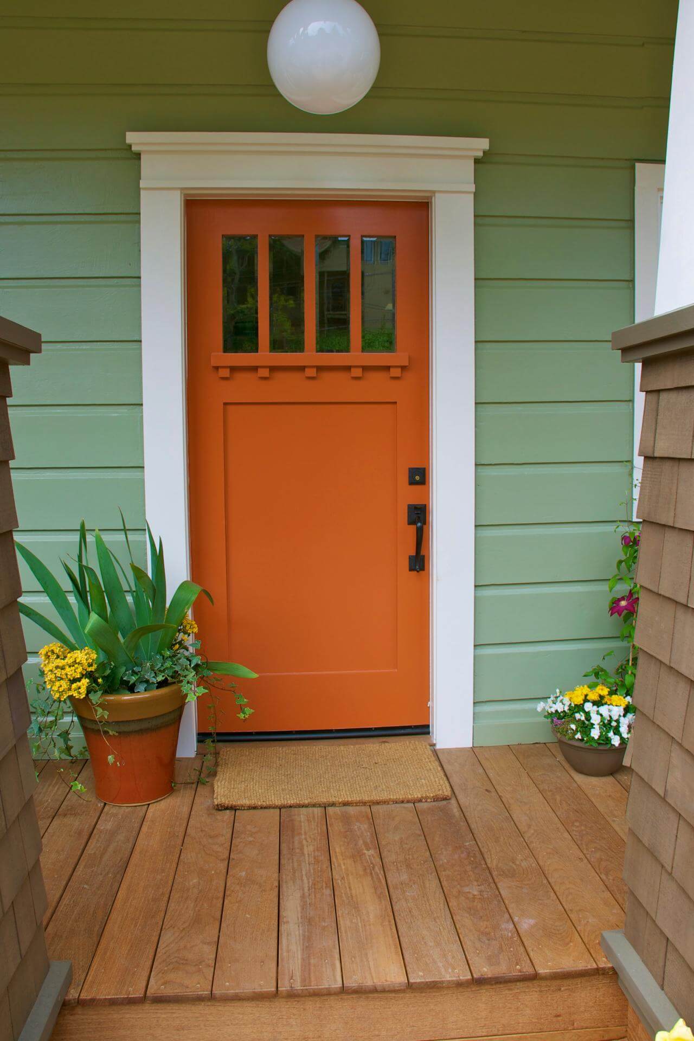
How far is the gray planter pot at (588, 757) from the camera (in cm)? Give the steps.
Endpoints: (557, 742), (626, 750)
Physical size ≈ 22.8 cm
Size in pixels = √((626 − 557)² + (750 − 742)²) = 69 px
Focal length ≈ 760 px
Distance from the camera = focal length × physical size ÷ size in pixels = 760 × 22.8 ÷ 69 = 251.1 cm
